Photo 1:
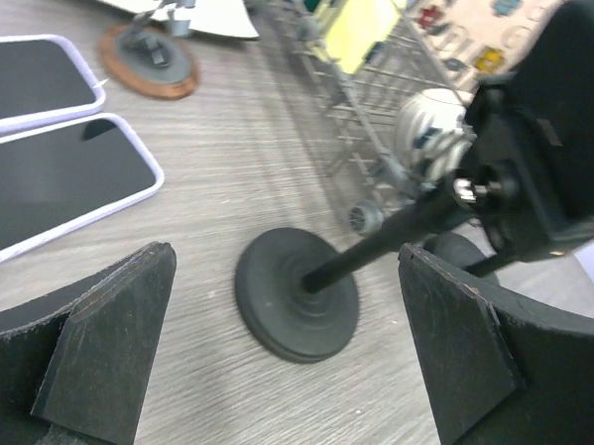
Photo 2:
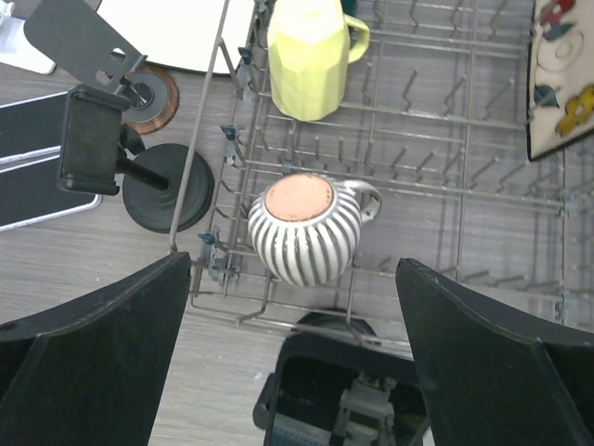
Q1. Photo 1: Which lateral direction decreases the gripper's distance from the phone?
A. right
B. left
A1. B.

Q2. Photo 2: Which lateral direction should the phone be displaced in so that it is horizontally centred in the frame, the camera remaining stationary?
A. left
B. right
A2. B.

